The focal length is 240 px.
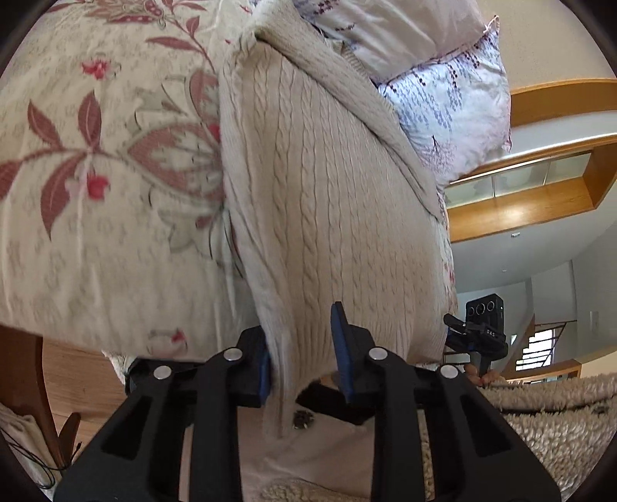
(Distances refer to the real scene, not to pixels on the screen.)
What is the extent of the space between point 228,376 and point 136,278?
0.180ft

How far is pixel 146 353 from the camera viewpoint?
0.243ft

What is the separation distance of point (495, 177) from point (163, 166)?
1918 millimetres

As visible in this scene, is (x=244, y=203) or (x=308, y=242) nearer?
(x=244, y=203)

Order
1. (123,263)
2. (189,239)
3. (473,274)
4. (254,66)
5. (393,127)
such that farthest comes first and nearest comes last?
1. (473,274)
2. (393,127)
3. (254,66)
4. (189,239)
5. (123,263)

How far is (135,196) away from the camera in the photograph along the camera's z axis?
8.3 cm

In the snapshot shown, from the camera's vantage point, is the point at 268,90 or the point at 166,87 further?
the point at 268,90

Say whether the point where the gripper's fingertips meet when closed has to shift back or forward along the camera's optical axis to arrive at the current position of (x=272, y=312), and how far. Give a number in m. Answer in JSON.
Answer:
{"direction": "back", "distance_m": 0.035}

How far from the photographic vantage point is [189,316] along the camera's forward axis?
3.66 inches

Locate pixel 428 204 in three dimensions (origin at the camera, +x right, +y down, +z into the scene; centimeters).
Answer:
(25.3, -10.0, 44.1)

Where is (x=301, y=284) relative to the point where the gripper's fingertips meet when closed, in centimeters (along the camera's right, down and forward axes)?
(-0.3, -1.6, 0.9)

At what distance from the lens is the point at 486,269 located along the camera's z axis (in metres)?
3.083

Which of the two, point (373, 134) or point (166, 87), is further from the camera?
point (373, 134)

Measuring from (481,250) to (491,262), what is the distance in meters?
0.642

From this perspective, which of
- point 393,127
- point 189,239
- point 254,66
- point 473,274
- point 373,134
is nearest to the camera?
point 189,239

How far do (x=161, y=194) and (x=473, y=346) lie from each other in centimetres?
49.0

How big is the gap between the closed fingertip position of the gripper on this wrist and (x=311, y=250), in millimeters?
42

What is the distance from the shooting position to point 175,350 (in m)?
0.084

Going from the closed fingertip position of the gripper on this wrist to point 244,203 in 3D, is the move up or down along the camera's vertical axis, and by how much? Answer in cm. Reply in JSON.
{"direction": "up", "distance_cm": 5.6}

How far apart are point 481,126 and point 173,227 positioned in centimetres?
70.0

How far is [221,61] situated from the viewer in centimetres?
12.7

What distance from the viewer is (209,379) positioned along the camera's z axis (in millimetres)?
62

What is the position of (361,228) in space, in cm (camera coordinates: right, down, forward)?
(4.8, -2.1, 20.4)

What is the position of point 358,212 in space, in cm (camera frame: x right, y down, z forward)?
(4.6, -3.6, 20.5)

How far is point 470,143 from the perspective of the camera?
0.469 meters

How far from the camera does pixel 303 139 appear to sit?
168 mm

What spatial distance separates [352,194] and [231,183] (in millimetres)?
128
